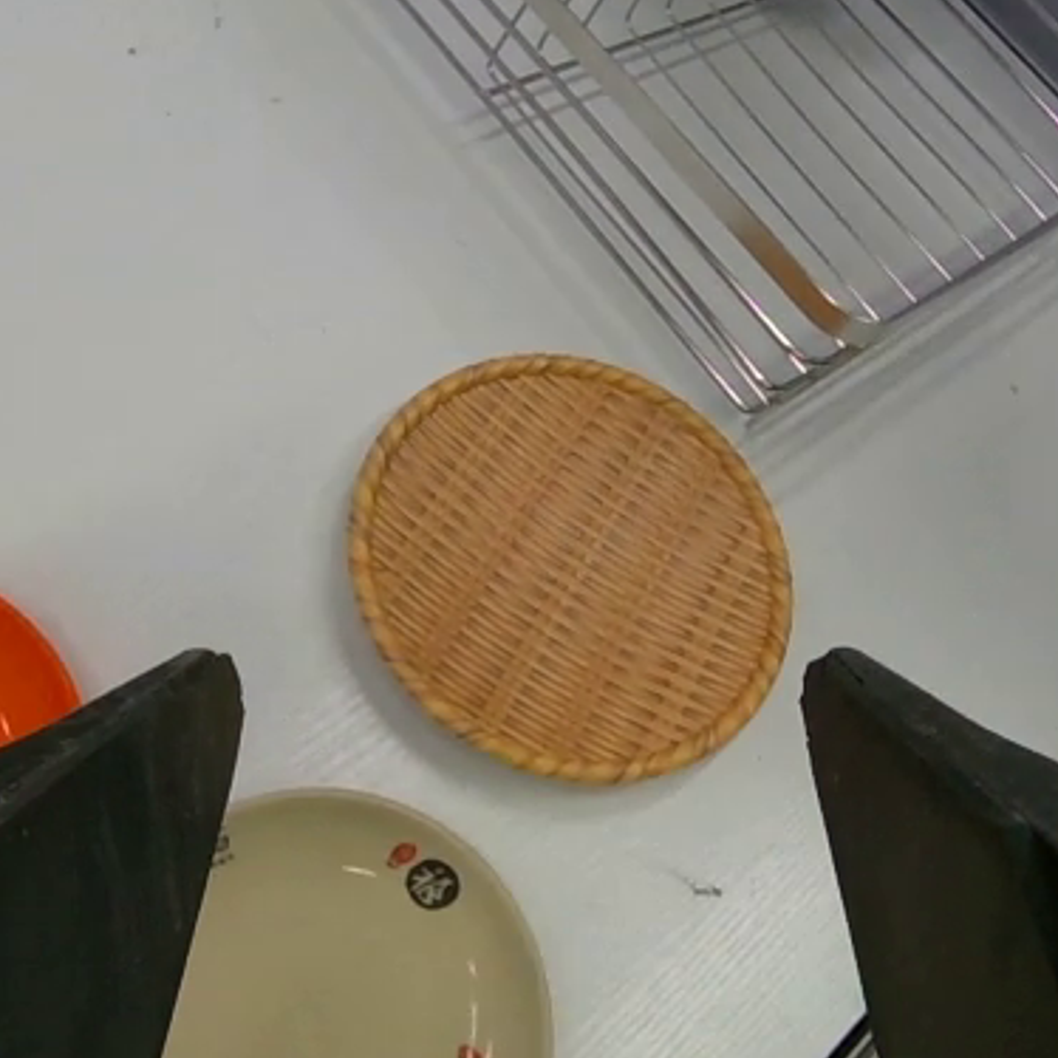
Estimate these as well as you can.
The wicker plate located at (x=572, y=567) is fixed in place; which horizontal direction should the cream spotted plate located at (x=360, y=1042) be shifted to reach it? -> right
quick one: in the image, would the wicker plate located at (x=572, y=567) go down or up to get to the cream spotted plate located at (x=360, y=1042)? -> down
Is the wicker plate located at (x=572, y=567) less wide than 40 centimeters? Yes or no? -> yes
